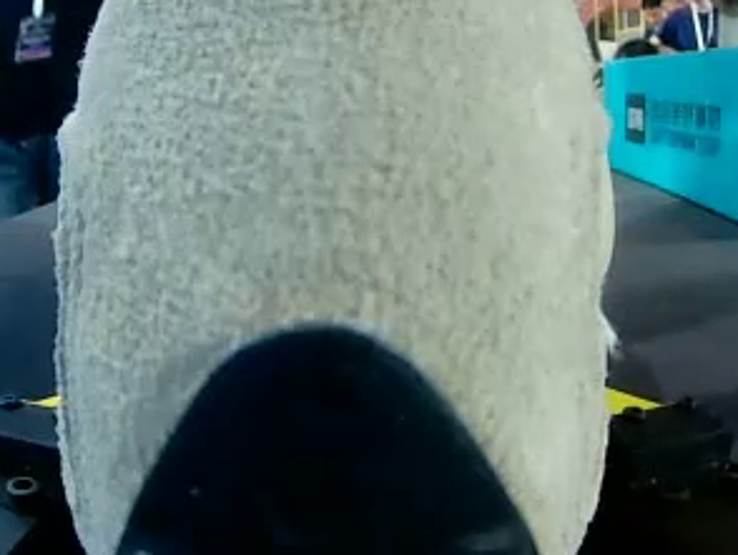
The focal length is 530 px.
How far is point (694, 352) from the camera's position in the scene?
18.6 centimetres

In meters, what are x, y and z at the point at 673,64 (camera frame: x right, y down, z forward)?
(0.302, -0.194, 0.423)

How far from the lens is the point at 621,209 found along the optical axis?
16.57 inches

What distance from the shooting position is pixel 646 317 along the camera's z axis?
221mm

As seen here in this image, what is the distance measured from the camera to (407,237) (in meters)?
0.047

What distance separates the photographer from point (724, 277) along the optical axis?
256 mm

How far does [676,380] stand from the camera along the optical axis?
171mm

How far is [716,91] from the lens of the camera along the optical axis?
35.7cm

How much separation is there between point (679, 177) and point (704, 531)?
18.85 inches

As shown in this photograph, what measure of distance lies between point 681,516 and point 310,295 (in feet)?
0.195

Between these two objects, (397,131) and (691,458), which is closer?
(397,131)

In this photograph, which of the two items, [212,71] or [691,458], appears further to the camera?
[691,458]

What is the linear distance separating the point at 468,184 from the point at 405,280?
0.034ft

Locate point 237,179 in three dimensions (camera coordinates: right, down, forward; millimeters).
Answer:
(-12, -9, 45)

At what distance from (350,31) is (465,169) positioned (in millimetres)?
16

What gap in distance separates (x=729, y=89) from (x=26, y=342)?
19.62 inches

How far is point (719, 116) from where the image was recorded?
0.359m

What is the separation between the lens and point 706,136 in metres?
0.383

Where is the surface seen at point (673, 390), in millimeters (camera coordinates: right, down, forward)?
(108, 45, 165)
